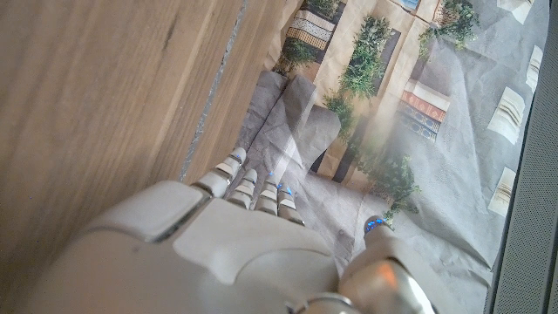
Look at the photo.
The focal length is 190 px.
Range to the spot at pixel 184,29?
Around 7.0in.

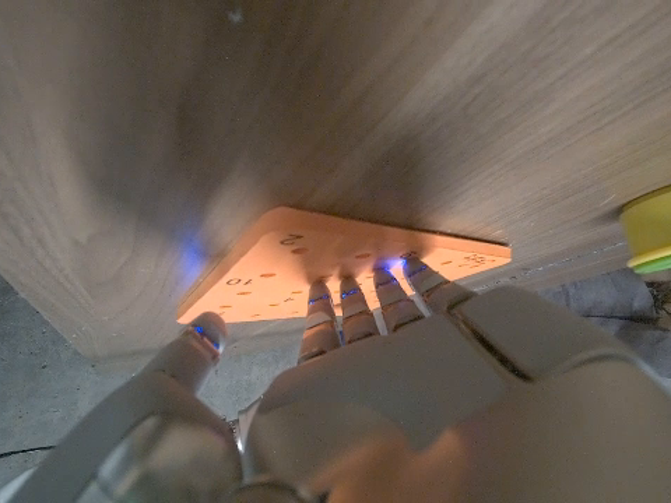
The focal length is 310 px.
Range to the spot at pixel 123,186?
Around 4.1in.

